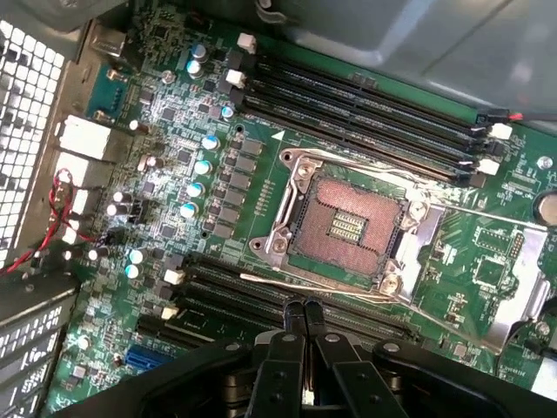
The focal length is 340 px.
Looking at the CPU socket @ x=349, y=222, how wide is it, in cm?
8.4 cm
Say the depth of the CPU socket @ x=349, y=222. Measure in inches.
8.1 in
